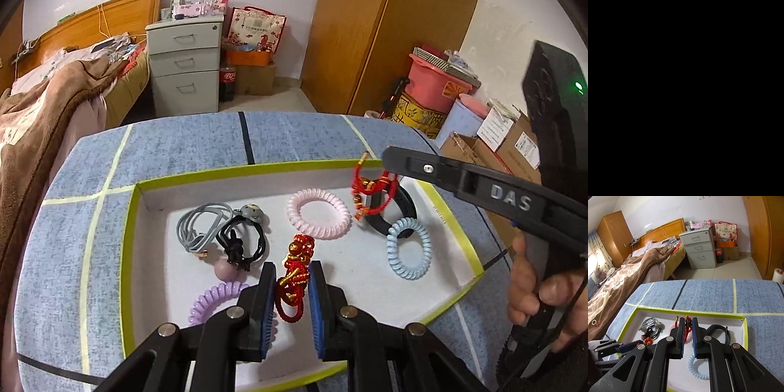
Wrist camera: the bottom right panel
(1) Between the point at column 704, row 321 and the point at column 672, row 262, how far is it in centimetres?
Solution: 96.6 cm
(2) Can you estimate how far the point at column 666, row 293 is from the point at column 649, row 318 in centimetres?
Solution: 9.9 cm
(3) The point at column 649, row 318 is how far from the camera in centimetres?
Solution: 23.8 cm
